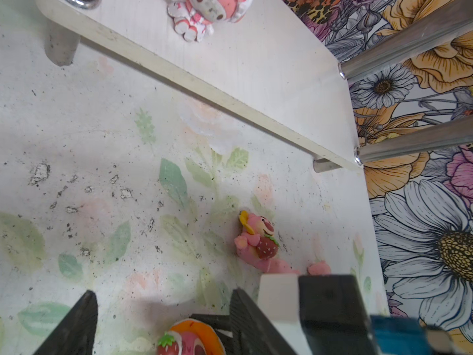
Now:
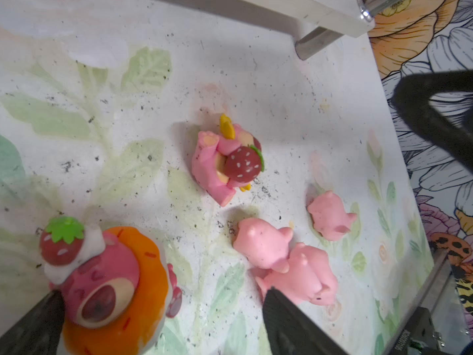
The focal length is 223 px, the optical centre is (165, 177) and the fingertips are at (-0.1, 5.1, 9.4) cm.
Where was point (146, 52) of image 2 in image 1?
[238, 150]
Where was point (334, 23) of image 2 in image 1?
[336, 160]
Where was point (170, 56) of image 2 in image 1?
[248, 154]
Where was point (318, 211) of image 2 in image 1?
[314, 272]
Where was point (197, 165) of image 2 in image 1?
[252, 217]
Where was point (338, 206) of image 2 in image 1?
[327, 271]
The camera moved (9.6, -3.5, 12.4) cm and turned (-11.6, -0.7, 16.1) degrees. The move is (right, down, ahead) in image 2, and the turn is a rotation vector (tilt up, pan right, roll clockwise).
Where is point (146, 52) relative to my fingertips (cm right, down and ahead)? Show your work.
Same point in image 1: (238, 150)
Lens distortion: small
Without the rotation = (238, 150) rotated by (11.6, 0.7, -16.1) degrees = (228, 81)
Disparity in x = 228 - 146 = 82 px
Pixels from centre = 228 - 165 = 63 px
Depth = (focal length · move right - pixels from centre · move ahead) / disparity = (223 · 9.6 - 63 · 12.4) / 82 = (2140.8 - 781.2) / 82 = 1359.6 / 82 = 16.6 cm
Right of the camera ≈ -1.4 cm
Down from the camera ≈ -8.7 cm
From the fingertips = (right, down, depth) - fingertips = (-1.4, -8.7, 16.6) - (-0.1, 5.1, 9.4) = (-1.3, -13.8, 7.2) cm
Is that point where the fingertips would close? no
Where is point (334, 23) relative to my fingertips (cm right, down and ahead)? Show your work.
Same point in image 1: (336, 160)
Lens distortion: small, but non-square pixels can throw off triangulation
Estimated depth ≈ 20.7 cm
Right of the camera ≈ 15.7 cm
Down from the camera ≈ -13.4 cm
From the fingertips = (right, down, depth) - fingertips = (15.7, -13.4, 20.7) - (-0.1, 5.1, 9.4) = (15.8, -18.5, 11.3) cm
Is that point where the fingertips would close? no
